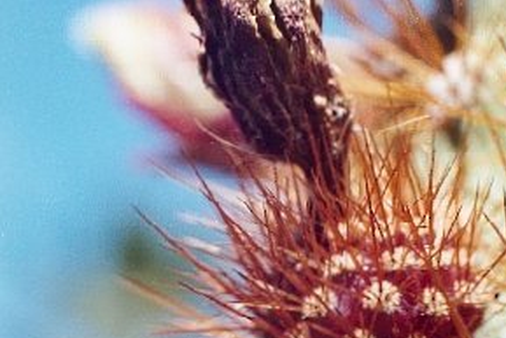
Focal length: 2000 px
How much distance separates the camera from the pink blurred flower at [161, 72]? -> approx. 0.244 m
